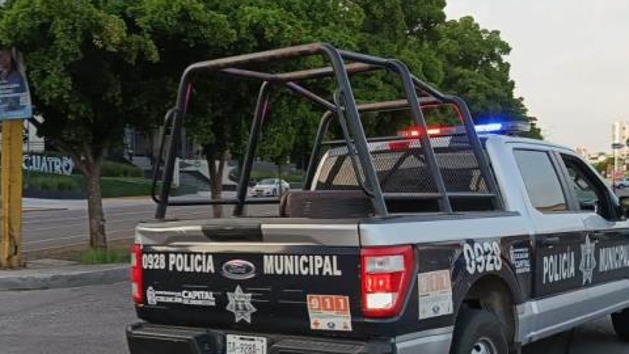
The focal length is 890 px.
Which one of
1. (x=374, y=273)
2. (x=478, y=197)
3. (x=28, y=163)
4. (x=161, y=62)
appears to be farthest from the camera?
(x=28, y=163)

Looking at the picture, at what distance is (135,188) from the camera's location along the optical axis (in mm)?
56566

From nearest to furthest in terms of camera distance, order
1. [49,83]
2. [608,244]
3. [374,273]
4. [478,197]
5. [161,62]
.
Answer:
1. [374,273]
2. [478,197]
3. [608,244]
4. [49,83]
5. [161,62]

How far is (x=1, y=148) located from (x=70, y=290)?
2.54 metres

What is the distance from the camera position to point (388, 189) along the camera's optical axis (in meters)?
6.79

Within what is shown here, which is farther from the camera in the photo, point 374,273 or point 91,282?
point 91,282

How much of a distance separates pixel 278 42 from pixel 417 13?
1873cm

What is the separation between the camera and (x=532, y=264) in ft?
20.2

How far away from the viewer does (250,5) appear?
1480cm

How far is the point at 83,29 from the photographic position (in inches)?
507

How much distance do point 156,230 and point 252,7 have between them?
31.2 ft

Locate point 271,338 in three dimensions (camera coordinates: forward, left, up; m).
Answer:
(4.98, 0.24, -0.91)

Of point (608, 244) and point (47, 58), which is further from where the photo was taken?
point (47, 58)

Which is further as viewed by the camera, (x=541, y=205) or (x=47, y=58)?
(x=47, y=58)

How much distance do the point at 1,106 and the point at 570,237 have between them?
9435 mm

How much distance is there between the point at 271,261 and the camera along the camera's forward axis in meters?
4.97

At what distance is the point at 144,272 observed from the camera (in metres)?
5.64

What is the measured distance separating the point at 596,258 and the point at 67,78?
28.4 feet

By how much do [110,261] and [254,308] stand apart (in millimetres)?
10859

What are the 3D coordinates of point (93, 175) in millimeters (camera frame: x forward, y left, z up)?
(16689, 4146, 33)

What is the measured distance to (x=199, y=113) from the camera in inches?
643

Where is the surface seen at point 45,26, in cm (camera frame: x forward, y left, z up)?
(1348, 404, 224)

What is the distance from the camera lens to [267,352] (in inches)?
195
